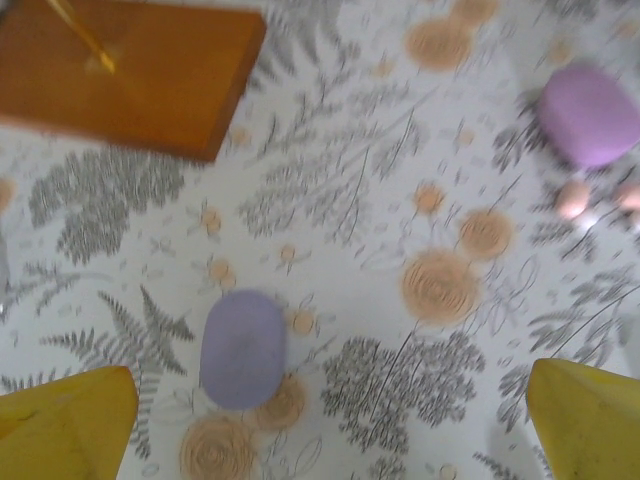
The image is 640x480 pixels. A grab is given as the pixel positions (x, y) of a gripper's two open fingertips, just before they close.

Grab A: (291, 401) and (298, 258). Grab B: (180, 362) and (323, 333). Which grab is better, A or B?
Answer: B

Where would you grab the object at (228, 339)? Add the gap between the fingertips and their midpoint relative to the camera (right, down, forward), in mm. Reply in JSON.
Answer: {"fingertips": [[197, 348], [307, 350]], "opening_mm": 62, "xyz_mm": [-39, 59, 211]}

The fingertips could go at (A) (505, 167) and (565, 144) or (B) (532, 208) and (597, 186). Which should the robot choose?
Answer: B

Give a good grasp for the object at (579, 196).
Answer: [[529, 242], [614, 172]]

